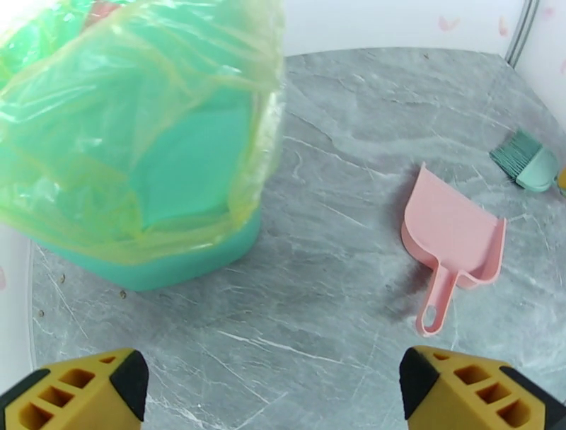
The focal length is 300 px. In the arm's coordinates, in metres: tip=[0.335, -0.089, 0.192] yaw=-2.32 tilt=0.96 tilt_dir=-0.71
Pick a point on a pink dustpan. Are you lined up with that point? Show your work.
Pink dustpan: at (448, 233)
Where the gripper would land if lowered straight down: (286, 366)
Error right in the image ≈ 0.193 m
Error up in the image ≈ 0.130 m
Image right, in the arm's axes = (cos(yaw), sin(yaw)) = (cos(-2.32), sin(-2.32)) = (-0.681, -0.732)
Image up, in the arm's axes = (-sin(yaw), cos(yaw)) = (0.732, -0.681)
Move = error right × image right + error up × image up = 0.193 × (-0.681, -0.732) + 0.130 × (0.732, -0.681) = (-0.036, -0.230) m
Target = tip + move = (0.335, -0.089) + (-0.036, -0.230) = (0.299, -0.319) m
Length of the move = √((-0.036)² + (-0.230)²) = 0.233 m
Lined up (within 0.02 m)? 0.233 ≥ 0.02, so no
